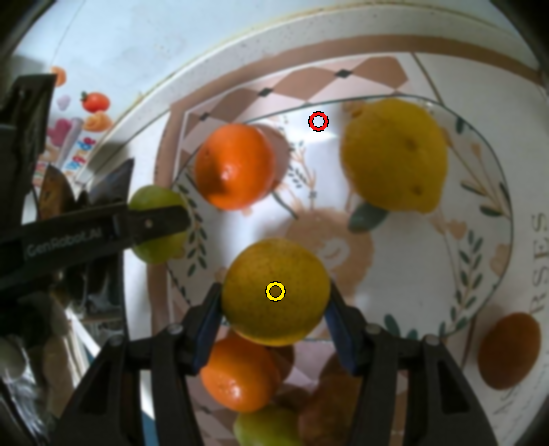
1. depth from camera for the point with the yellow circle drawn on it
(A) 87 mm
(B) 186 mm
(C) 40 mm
(A)
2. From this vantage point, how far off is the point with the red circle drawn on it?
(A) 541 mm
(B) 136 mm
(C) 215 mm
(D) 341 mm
(B)
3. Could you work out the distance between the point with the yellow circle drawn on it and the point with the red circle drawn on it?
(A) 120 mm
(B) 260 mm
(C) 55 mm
(A)
